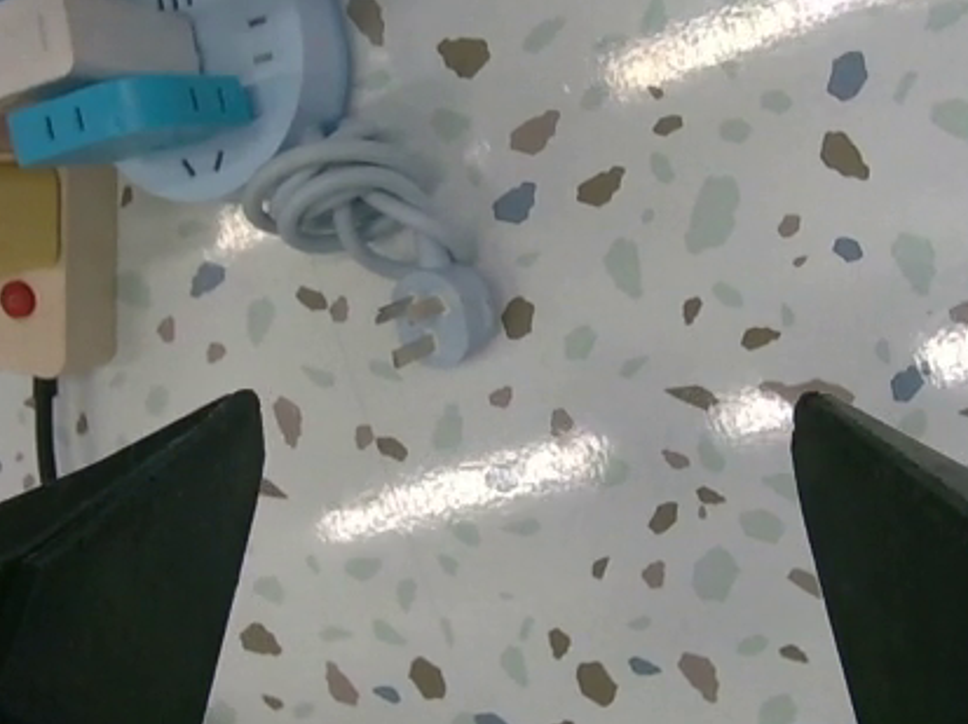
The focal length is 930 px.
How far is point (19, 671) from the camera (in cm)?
8.0
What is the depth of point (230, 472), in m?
0.135
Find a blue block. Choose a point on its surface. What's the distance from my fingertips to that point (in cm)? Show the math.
Where the fingertips would meet: at (525, 420), depth ~ 14.9 cm
Blue block: at (127, 118), depth ~ 26.9 cm
Ahead = object depth - fingertip depth = 26.9 - 14.9 = 12.0 cm
Right of the fingertips ~ -11.8 cm
Down from the fingertips ~ -7.4 cm
Distance = sqrt(ahead**2 + right**2 + down**2) = sqrt(12.0**2 + (-11.8)**2 + (-7.4)**2) = 18.4 cm
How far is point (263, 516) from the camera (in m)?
0.386
